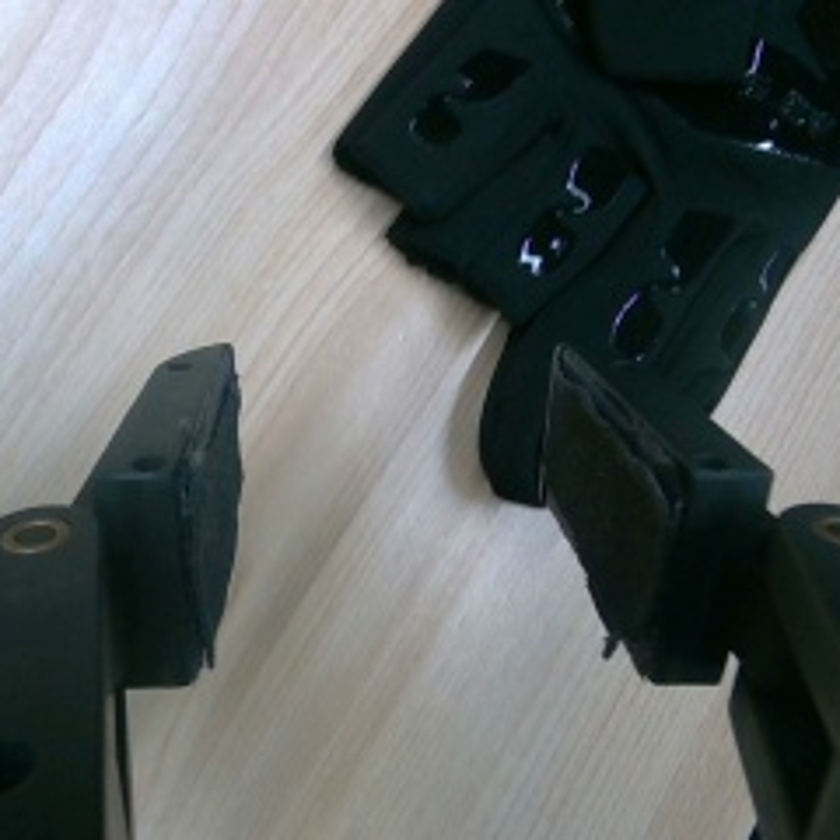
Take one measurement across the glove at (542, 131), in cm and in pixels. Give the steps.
Real size ≈ 9.3 cm
Edge pixels: (411, 50), (779, 280)
Size in the image = √((779 − 411)² + (280 − 50)²) = 434 px
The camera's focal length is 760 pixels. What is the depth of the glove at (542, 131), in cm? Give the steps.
Depth = focal length × real size ÷ size in the image = 760 × 9.3 ÷ 434 = 16.3 cm
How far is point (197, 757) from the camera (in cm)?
15.0
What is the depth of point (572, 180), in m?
0.156
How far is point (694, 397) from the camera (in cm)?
15.8
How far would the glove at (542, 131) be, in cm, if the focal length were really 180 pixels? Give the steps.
Depth = focal length × real size ÷ size in the image = 180 × 9.3 ÷ 434 = 3.9 cm
